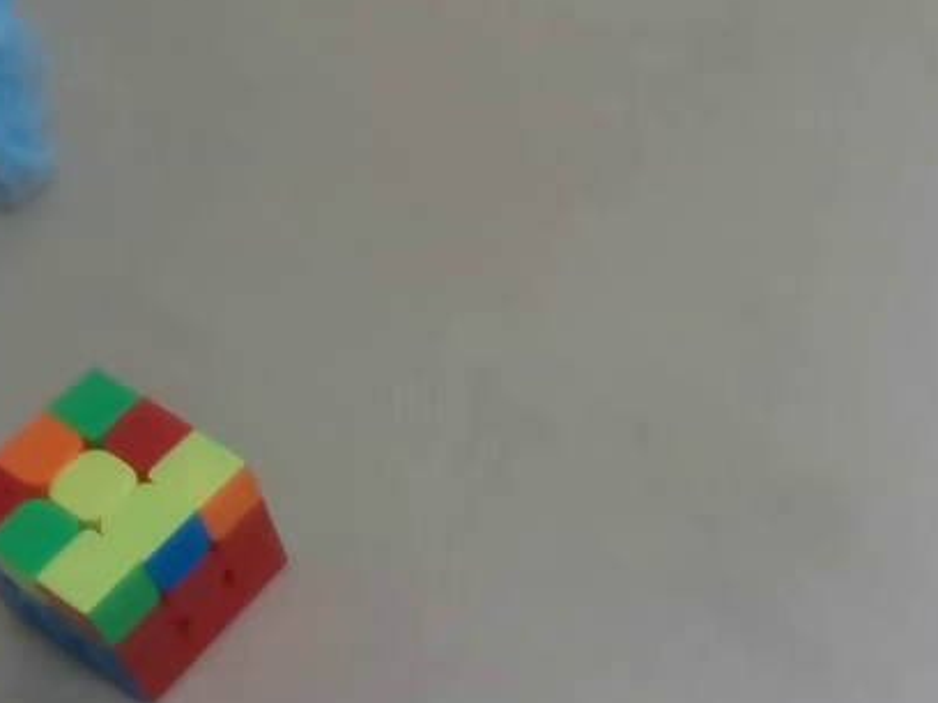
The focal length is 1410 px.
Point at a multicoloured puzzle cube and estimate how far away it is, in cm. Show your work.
Pixel: (122, 531)
Opposite edges: (18, 432), (224, 626)
Size in pixels = sqrt((224 - 18)^2 + (626 - 432)^2) = 283 px
True size: about 7.3 cm
Depth = focal length * true size / size in pixels = 1410 * 7.3 / 283 = 36.4 cm
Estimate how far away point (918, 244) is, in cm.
48.4
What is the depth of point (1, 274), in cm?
46.5
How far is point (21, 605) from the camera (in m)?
0.379
